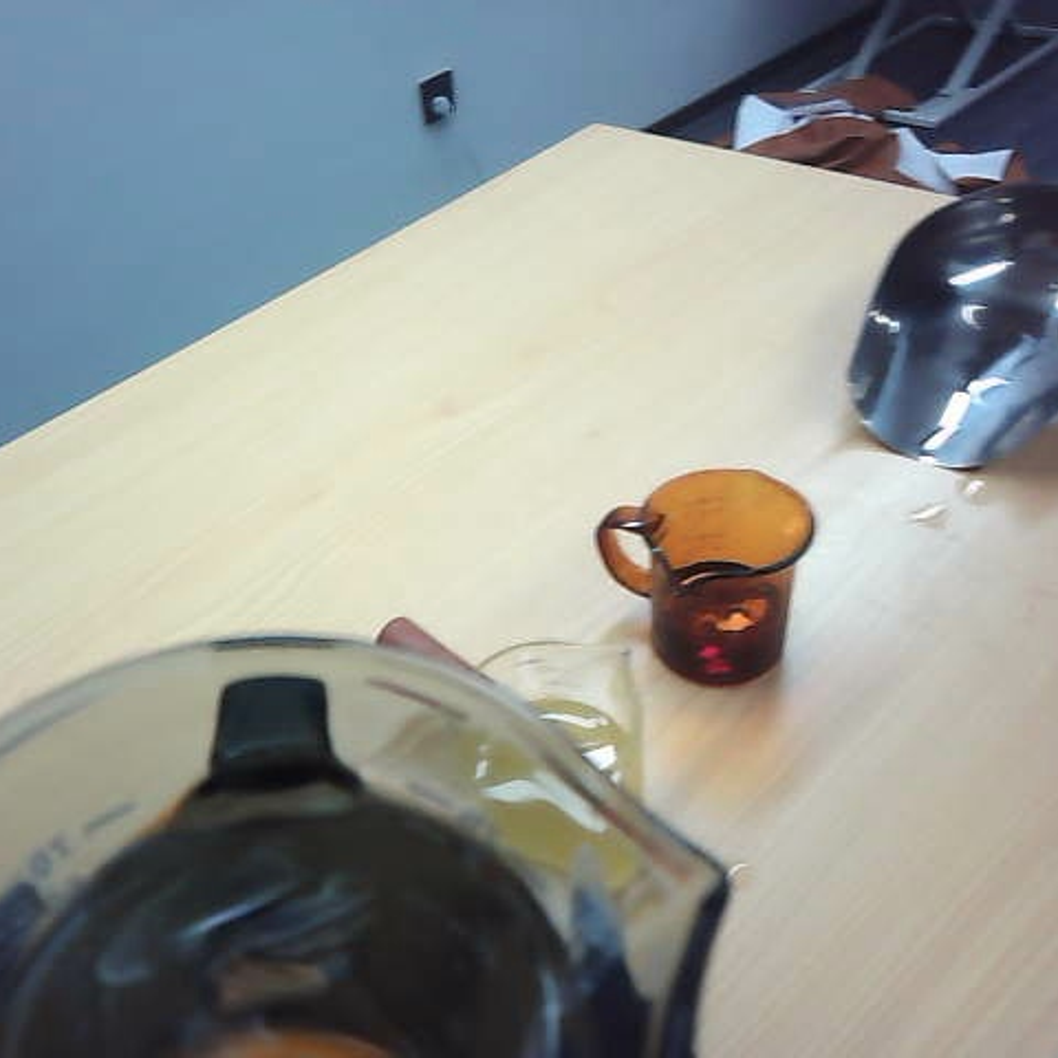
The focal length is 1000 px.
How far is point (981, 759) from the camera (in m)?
0.336
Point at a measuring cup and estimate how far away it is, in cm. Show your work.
Pixel: (726, 534)
Edges: (678, 479), (772, 666)
Size in pixels = sqrt((772 - 678)^2 + (666 - 479)^2) = 209 px
True size ≈ 7.8 cm
Distance from the camera = focal length * true size / size in pixels = 1000 * 7.8 / 209 = 37.3 cm
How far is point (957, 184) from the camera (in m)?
2.140
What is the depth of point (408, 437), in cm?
52.5
